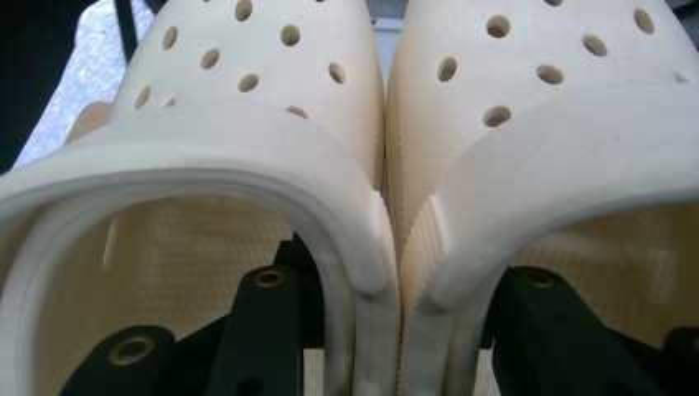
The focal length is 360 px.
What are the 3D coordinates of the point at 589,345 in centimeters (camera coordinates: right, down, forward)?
(3.6, 2.2, 5.3)

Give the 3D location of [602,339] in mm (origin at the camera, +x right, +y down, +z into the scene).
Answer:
(39, 22, 54)

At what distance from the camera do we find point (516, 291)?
0.066 m

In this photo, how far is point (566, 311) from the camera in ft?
0.198

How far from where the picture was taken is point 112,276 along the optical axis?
3.86 inches

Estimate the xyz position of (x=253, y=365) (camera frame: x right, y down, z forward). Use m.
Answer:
(-0.013, 0.024, 0.050)

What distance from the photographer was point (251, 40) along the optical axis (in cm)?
9.4

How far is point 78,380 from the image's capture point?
1.96 inches

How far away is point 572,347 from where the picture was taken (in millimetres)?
53

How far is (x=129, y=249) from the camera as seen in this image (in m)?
0.108

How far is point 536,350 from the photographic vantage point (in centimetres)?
5.5

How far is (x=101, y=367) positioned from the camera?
0.170 feet
